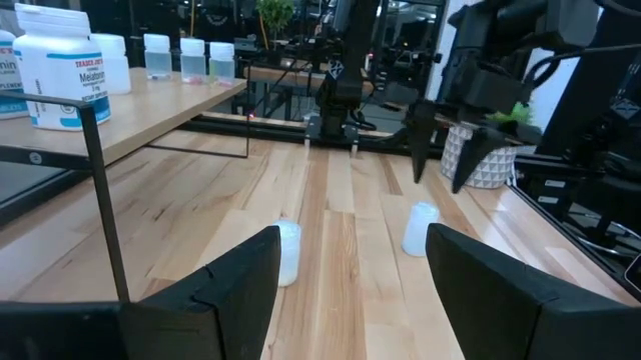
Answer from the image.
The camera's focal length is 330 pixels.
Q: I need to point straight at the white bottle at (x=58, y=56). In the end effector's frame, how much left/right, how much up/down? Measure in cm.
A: 19.6 left, 6.2 up
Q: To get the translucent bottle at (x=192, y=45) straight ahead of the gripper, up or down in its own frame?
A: up
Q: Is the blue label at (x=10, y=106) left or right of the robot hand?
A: left
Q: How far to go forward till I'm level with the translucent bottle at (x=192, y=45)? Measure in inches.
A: 14.6
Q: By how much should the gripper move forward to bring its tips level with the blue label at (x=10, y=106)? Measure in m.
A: 0.154
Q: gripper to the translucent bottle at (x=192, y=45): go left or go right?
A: left
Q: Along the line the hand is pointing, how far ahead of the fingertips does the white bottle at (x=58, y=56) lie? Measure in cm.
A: 14.3
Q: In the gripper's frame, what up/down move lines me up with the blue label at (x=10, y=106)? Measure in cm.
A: 2.7 up
